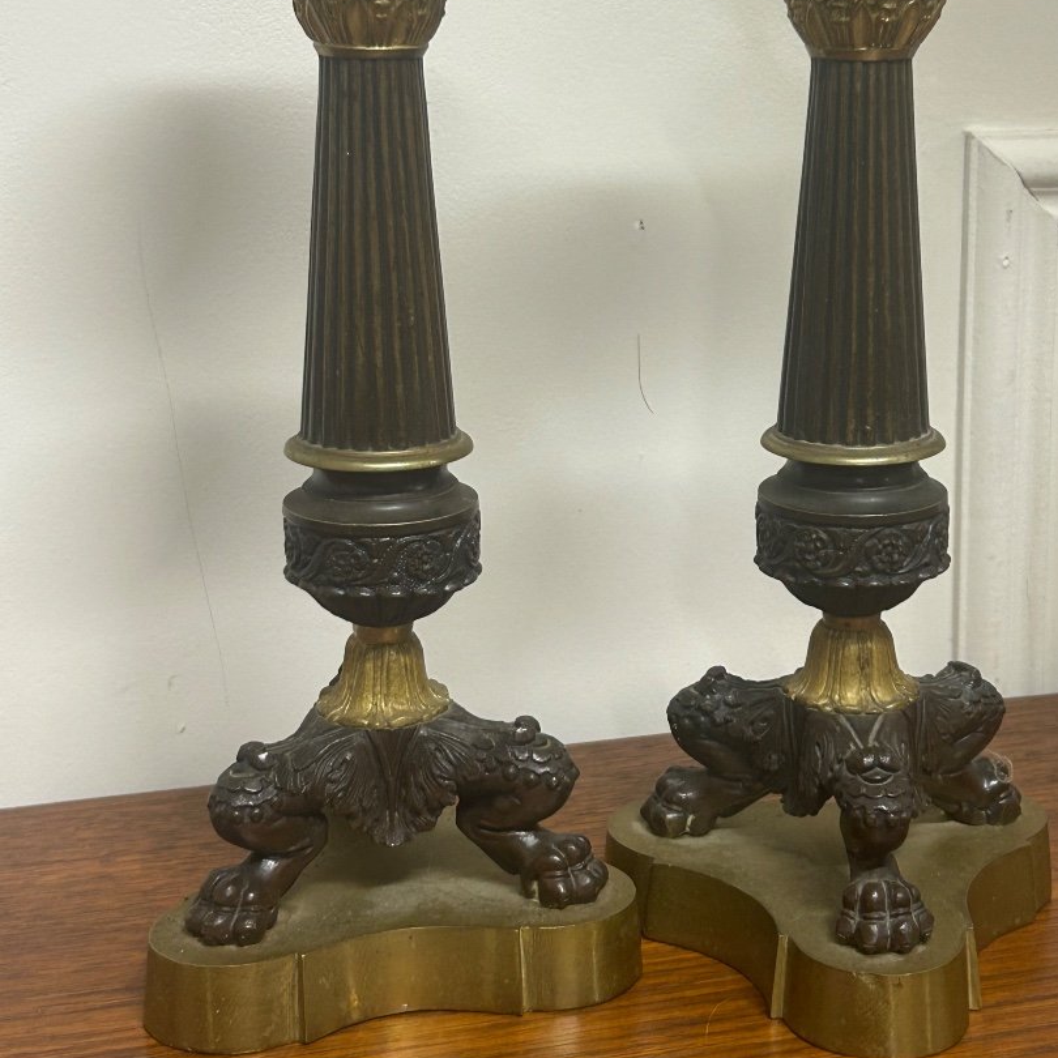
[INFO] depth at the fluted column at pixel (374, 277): 625 millimetres
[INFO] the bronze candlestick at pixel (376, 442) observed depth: 629 millimetres
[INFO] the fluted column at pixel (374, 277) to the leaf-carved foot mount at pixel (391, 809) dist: 121 millimetres
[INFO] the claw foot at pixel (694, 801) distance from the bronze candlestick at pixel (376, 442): 123 millimetres
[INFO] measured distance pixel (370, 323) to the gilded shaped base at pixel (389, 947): 138 millimetres
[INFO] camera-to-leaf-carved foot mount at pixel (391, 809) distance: 647 millimetres
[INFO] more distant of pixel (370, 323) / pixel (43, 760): pixel (43, 760)
